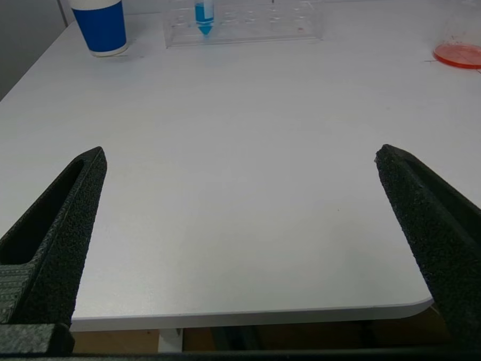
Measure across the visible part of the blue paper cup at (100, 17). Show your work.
True size ≈ 6.4 cm
Edges: (78, 22), (122, 13)
Apparent size = √((122 − 78)² + (22 − 13)²) = 45 px
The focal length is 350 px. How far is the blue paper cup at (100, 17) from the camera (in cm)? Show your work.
Depth = focal length × true size ÷ apparent size = 350 × 6.4 ÷ 45 = 49.8 cm
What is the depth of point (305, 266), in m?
0.236
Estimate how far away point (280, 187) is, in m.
0.293
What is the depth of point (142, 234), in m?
0.266
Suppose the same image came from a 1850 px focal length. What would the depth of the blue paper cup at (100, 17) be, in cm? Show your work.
Depth = focal length × true size ÷ apparent size = 1850 × 6.4 ÷ 45 = 263.1 cm
